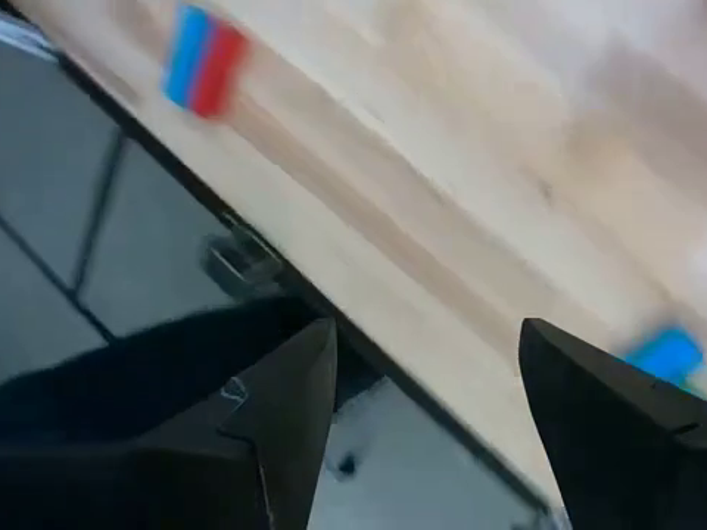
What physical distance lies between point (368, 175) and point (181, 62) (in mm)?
190

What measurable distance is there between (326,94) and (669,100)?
0.761ft

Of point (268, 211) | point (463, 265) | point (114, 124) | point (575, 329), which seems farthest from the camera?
point (114, 124)

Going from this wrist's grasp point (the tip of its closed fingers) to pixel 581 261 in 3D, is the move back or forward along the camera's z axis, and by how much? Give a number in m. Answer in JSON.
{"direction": "forward", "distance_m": 0.189}

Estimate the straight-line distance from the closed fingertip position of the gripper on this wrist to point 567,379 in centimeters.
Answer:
3.2

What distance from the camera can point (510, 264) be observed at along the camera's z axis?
0.324m

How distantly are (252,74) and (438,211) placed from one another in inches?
7.69

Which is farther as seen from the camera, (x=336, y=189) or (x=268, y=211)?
(x=268, y=211)

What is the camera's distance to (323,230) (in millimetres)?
406

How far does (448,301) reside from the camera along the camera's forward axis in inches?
14.10

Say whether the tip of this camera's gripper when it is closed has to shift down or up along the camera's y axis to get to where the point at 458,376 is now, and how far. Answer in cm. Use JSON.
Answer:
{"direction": "down", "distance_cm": 7.0}

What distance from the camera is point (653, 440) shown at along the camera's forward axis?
0.060 meters

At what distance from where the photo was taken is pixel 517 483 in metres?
0.368

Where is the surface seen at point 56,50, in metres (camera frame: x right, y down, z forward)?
(-0.316, -0.229, 0.533)

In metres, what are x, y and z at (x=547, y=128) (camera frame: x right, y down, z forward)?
(0.121, -0.085, 0.287)

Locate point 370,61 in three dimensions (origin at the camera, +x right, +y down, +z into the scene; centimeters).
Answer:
(1.3, -14.6, 33.9)

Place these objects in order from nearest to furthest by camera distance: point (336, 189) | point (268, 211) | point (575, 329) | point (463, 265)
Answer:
point (575, 329)
point (463, 265)
point (336, 189)
point (268, 211)

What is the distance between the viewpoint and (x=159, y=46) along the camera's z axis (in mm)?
449

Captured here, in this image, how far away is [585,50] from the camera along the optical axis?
264 millimetres

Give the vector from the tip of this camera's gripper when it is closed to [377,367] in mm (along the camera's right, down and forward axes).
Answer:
(2, 71, 307)

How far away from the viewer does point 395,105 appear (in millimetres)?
338

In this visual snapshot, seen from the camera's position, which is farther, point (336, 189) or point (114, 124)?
point (114, 124)

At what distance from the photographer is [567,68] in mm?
271

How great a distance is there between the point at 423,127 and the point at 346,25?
0.093 metres

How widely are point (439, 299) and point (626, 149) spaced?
0.164m

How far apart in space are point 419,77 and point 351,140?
0.072m

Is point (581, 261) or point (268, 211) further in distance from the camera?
point (268, 211)
